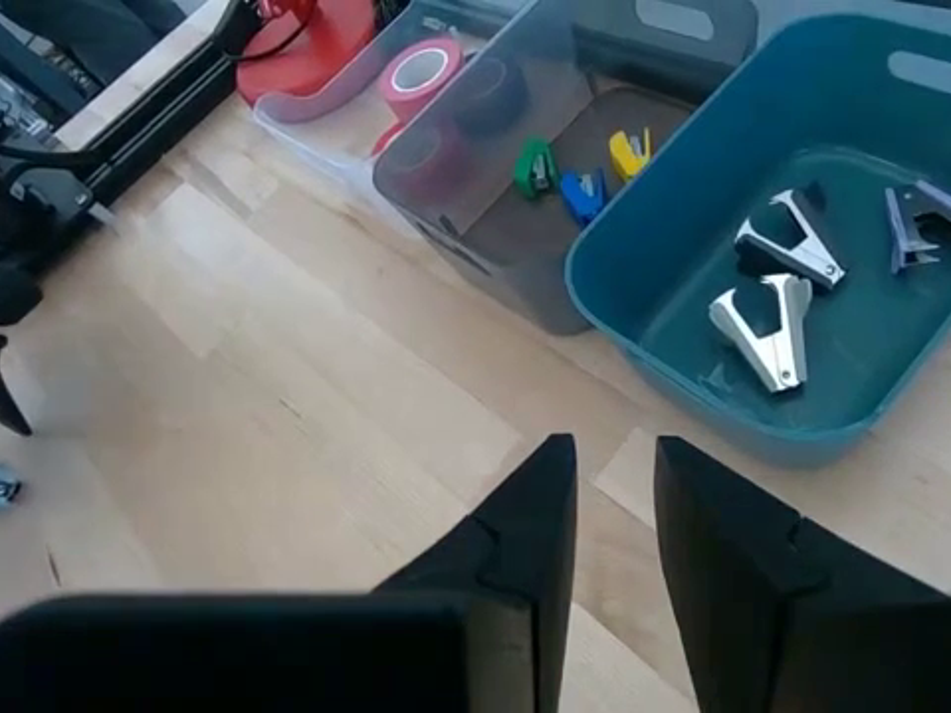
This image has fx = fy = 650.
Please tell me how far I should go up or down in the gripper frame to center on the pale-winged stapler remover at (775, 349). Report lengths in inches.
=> down: 1.9 inches
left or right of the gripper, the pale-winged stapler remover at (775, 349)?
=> right
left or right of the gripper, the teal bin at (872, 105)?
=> right
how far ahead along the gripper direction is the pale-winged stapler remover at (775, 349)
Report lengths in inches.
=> 7.4 inches
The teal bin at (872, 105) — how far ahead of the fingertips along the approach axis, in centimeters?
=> 25.9 centimeters
